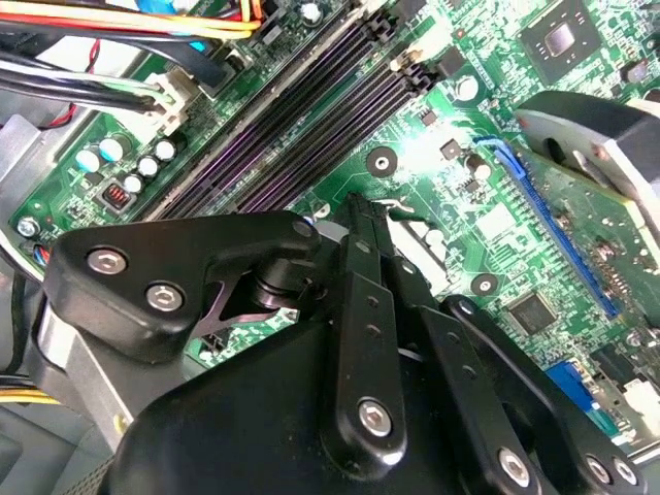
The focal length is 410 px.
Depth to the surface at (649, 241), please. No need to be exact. 9 cm
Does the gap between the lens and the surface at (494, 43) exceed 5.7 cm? yes
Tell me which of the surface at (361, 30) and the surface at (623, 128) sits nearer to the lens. the surface at (623, 128)
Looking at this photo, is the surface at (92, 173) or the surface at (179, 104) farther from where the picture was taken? the surface at (92, 173)
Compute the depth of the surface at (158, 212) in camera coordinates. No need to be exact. 15 cm
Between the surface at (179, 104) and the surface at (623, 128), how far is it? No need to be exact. 11 cm
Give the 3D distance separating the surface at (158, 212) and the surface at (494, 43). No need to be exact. 13 cm
